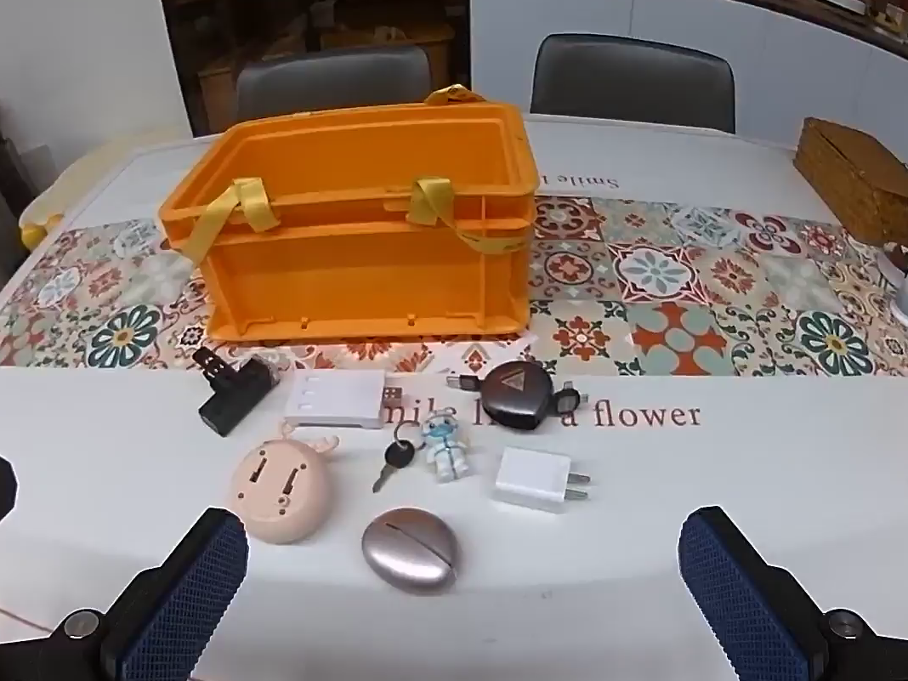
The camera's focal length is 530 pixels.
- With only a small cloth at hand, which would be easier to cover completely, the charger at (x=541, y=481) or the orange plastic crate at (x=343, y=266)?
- The charger.
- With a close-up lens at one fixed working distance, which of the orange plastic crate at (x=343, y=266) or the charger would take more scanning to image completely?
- The orange plastic crate.
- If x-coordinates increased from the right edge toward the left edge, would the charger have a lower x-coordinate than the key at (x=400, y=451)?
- Yes.
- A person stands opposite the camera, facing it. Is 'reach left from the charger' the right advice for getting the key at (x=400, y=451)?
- No.
